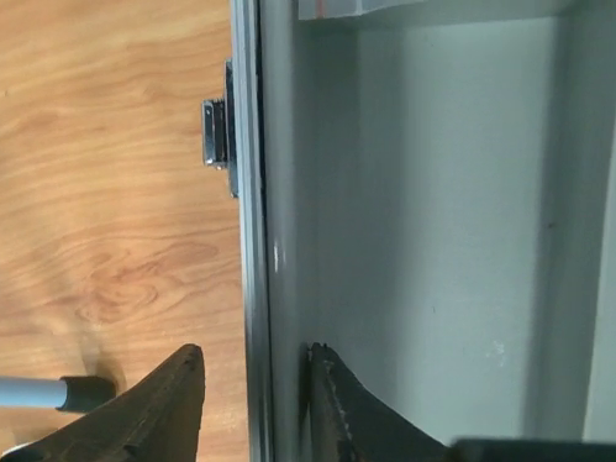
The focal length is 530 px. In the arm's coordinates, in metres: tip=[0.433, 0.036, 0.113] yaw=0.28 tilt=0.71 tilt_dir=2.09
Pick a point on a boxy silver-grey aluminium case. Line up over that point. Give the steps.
Boxy silver-grey aluminium case: at (520, 190)
Spot straight below the gripper: (302, 292)
Error right in the image ~ 0.082 m
Error up in the image ~ 0.045 m
Image right, in the arm's axes = (cos(yaw), sin(yaw)) = (cos(0.28), sin(0.28)) = (0.961, 0.276)
Image up, in the arm's axes = (-sin(yaw), cos(yaw)) = (-0.276, 0.961)
Move = error right * image right + error up * image up = 0.082 * (0.961, 0.276) + 0.045 * (-0.276, 0.961) = (0.066, 0.066) m
Target = tip + move = (0.433, 0.036) + (0.066, 0.066) = (0.499, 0.102) m
Length of the move = sqrt(0.066**2 + 0.066**2) = 0.093 m
Already lined up (within 0.02 m)? 0.093 >= 0.02, so no
